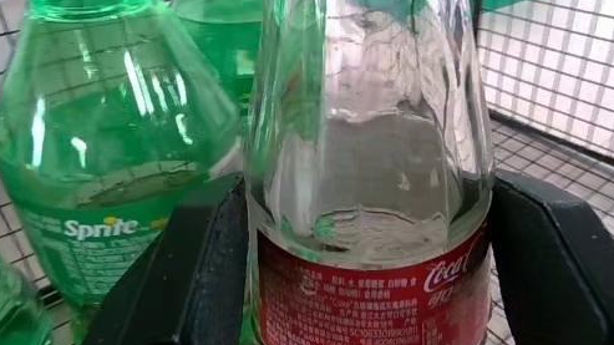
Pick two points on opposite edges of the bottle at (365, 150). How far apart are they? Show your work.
Physical size ~ 4.6 cm
Edges: (247, 150), (491, 150)
Size in pixels = 491 - 247 = 244 px
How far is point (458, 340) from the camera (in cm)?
9.2
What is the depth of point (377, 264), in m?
0.080
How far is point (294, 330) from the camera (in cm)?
9.0
